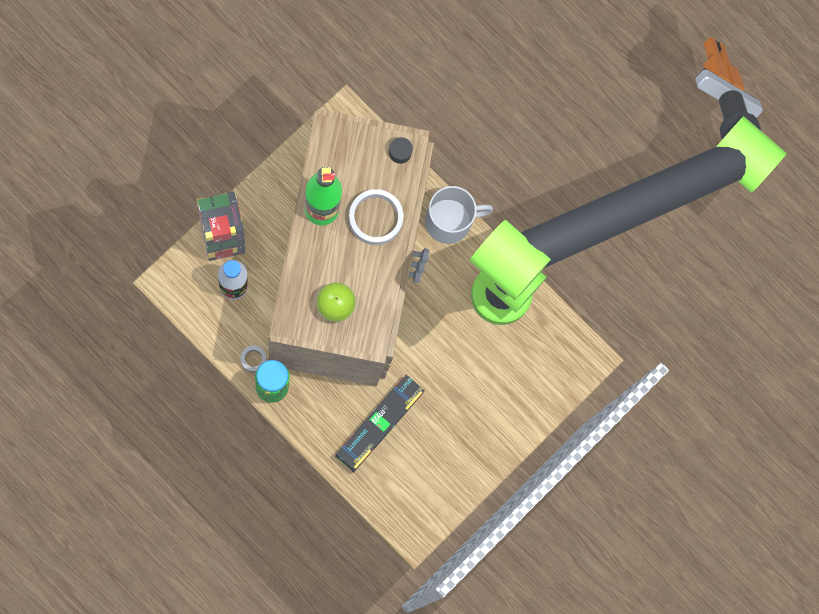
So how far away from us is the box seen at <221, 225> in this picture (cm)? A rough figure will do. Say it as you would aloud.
Three hundred forty-seven centimetres.
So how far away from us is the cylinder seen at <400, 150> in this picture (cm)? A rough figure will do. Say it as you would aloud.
Three hundred forty centimetres.
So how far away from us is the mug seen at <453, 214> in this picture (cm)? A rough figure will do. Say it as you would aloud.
Three hundred seventy centimetres.
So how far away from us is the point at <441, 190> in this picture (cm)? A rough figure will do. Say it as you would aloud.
Three hundred sixty-one centimetres.
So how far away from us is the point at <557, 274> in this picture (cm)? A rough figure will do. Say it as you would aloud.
Four hundred forty-eight centimetres.
